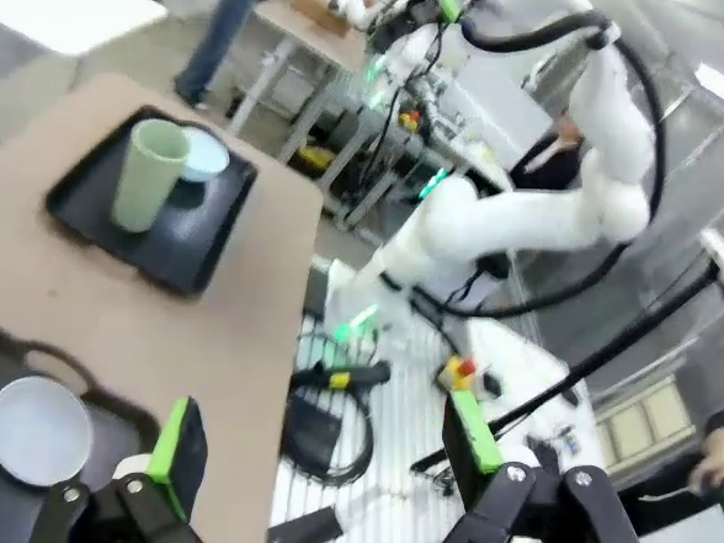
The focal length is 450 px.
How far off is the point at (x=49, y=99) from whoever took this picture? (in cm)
About 181.7 centimetres
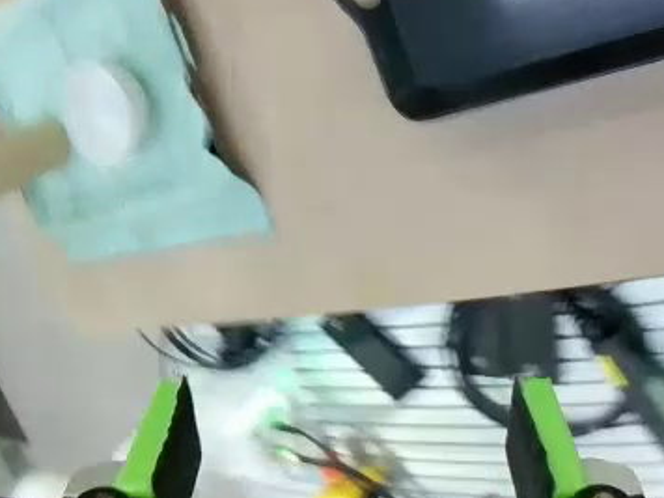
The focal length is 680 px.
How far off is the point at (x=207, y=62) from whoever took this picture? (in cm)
About 63.3 centimetres
